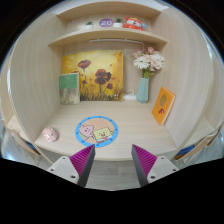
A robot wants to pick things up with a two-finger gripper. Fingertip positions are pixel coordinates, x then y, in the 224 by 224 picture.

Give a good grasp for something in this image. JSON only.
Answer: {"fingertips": [[45, 139], [55, 130]]}

